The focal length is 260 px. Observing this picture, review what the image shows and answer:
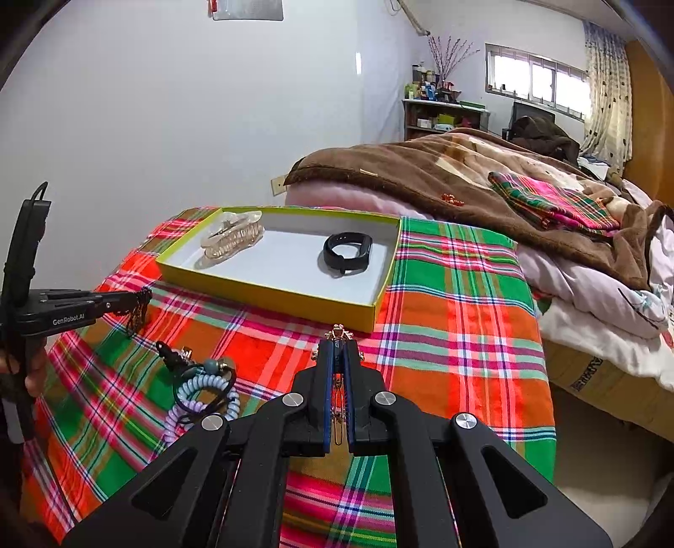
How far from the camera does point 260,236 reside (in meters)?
0.340

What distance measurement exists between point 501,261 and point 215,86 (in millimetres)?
1154

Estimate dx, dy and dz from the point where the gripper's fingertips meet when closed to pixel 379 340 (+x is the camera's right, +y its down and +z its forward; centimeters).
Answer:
(3.5, 1.1, 7.8)

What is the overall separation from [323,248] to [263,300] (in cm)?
9.4

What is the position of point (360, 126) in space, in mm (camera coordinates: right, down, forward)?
(178, -1084, 1557)

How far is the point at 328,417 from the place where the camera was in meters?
0.072

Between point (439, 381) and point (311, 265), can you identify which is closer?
point (439, 381)

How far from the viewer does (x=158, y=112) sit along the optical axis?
2.073 feet

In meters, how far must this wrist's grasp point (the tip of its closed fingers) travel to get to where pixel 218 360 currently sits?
0.116

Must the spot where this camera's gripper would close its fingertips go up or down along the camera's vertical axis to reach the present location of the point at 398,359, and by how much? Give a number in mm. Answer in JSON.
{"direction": "down", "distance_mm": 23}

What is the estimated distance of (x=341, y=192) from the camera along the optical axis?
50.3 centimetres

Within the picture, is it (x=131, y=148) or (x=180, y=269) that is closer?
(x=180, y=269)

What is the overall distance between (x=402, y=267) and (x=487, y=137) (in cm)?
160.2

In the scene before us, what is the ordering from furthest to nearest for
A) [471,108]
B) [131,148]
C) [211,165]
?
[471,108] > [211,165] > [131,148]

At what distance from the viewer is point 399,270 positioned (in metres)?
0.272

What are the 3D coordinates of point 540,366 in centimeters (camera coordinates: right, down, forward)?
(17.6, 7.2, 16.2)

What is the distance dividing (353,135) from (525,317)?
1.692 m

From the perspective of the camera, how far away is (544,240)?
1.174 ft

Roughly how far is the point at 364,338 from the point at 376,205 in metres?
0.333

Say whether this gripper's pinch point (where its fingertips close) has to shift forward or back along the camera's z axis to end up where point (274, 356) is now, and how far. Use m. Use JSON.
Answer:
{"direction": "forward", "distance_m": 0.072}

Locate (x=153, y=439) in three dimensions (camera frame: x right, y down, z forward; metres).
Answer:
(-0.143, 0.122, 0.138)

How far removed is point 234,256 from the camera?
0.319 metres

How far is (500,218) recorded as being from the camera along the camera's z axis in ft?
1.372

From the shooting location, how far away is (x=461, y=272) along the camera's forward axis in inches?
10.47

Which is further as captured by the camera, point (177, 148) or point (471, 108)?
point (471, 108)

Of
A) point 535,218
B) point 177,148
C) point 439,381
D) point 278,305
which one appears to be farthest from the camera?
point 177,148

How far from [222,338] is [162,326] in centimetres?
8.3
